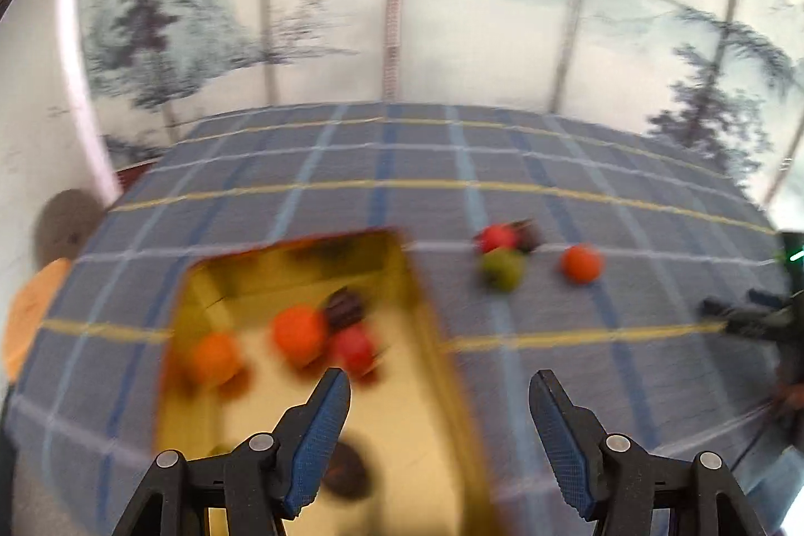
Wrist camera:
Question: Reading the picture like a line of English text, which of the dark wrinkled fruit at (345,310) or the green fruit at (502,267) would you reach first?
Answer: the dark wrinkled fruit

Question: Which way would a fan aimed from the dark wrinkled fruit at (345,310) at the green fruit at (502,267) push the air, right or left as seen by the camera?
Answer: right

